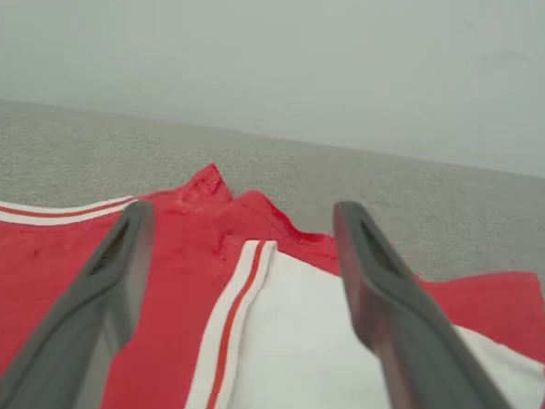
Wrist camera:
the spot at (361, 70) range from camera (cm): 54.1
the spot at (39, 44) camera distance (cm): 58.4
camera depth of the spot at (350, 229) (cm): 9.8
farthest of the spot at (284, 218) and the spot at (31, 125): spot at (31, 125)
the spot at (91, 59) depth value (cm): 58.4
